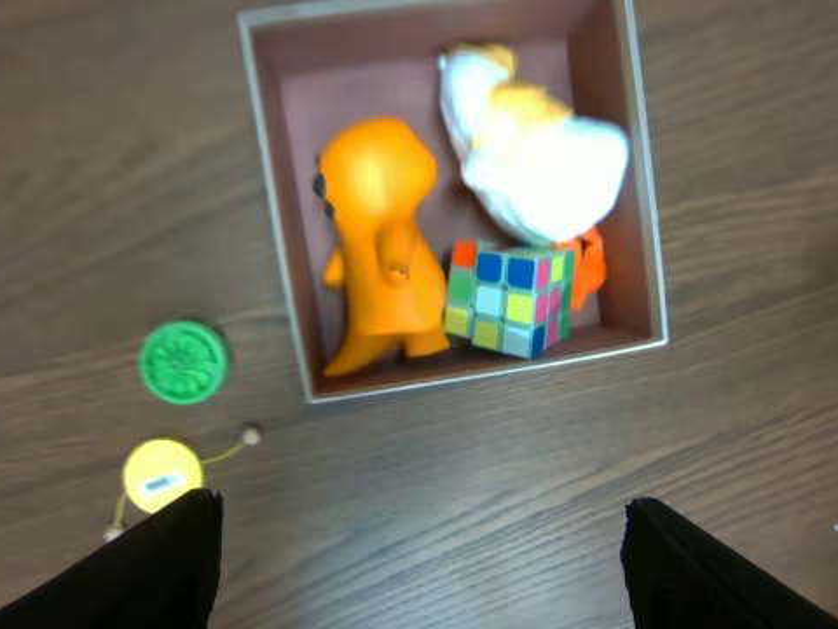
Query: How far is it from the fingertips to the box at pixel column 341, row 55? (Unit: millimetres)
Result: 307
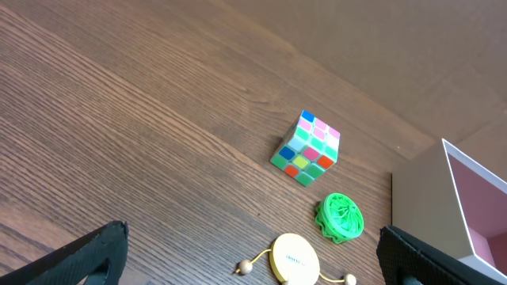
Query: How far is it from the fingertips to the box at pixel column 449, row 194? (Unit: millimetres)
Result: 290
